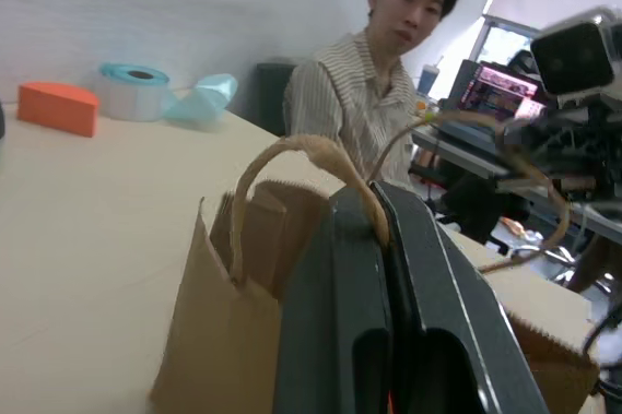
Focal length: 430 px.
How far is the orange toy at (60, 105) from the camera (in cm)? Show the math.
True span ≈ 10.6 cm
Edge pixels: (18, 95), (96, 115)
Span in pixels = √((96 - 18)² + (115 - 95)²) = 81 px
Distance = focal length · true span / span in pixels = 430 · 10.6 / 81 = 56.3 cm
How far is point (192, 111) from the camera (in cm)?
77.7
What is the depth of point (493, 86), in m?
1.26
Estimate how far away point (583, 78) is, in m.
0.24
